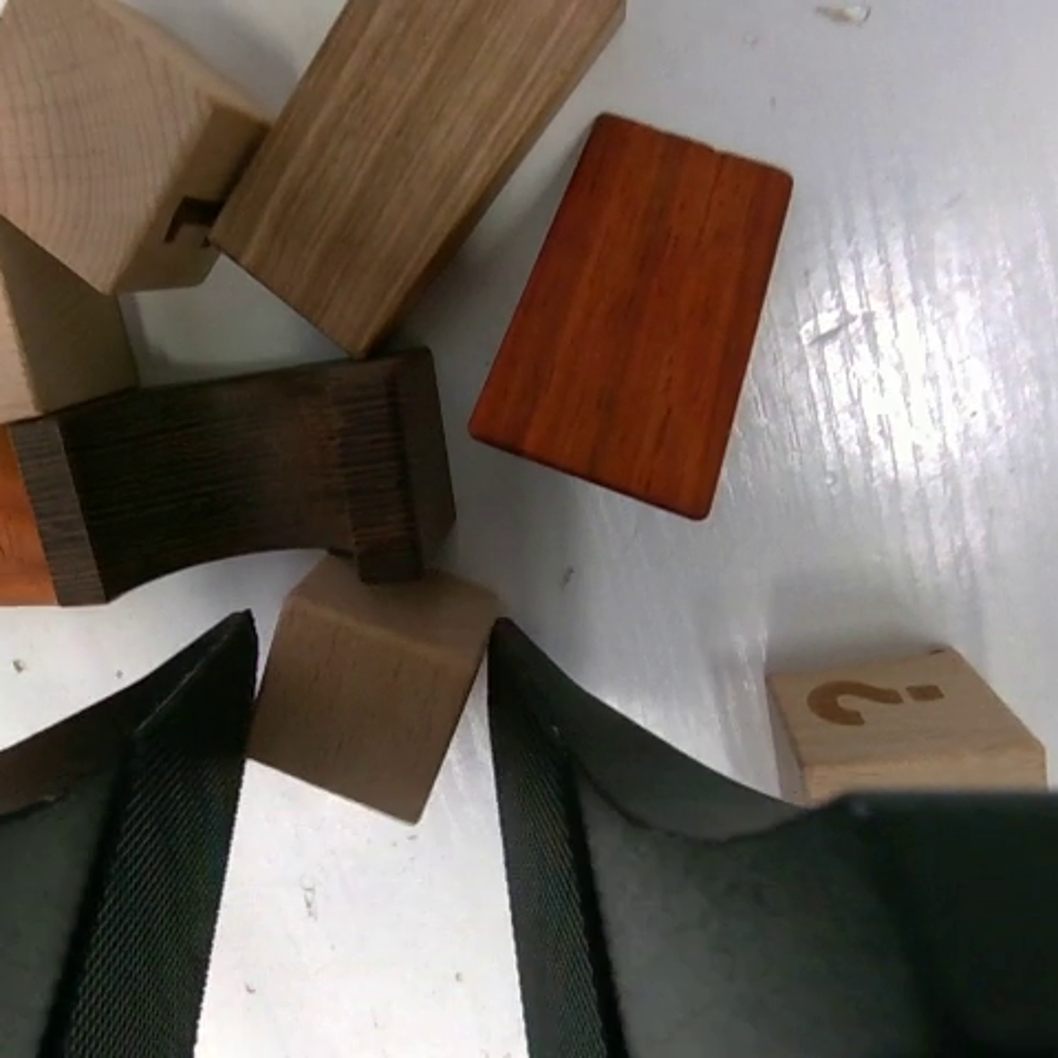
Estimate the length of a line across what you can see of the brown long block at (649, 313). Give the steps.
Physical size ≈ 2.9 cm
Edges: (533, 272), (749, 349)
Apparent size = √((749 - 533)² + (349 - 272)²) = 229 px
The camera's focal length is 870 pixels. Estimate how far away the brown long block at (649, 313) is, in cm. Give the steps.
Distance = focal length · physical size / apparent size = 870 · 2.9 / 229 = 11.0 cm
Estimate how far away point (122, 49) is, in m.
0.107
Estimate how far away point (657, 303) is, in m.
0.109
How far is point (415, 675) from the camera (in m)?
0.128
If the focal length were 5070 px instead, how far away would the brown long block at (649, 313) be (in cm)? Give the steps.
Distance = focal length · physical size / apparent size = 5070 · 2.9 / 229 = 64.2 cm
